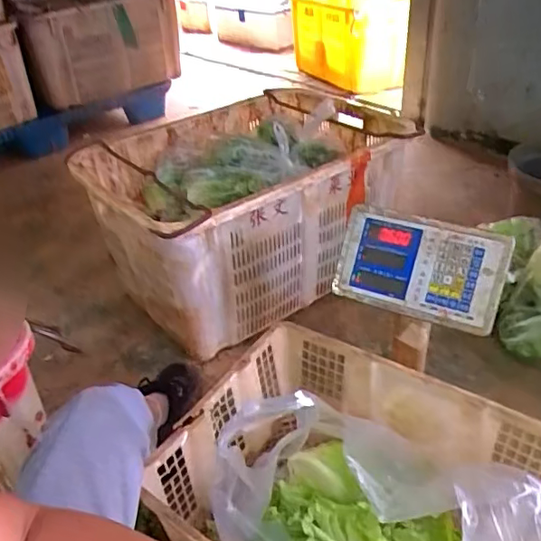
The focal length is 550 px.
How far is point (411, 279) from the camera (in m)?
0.824
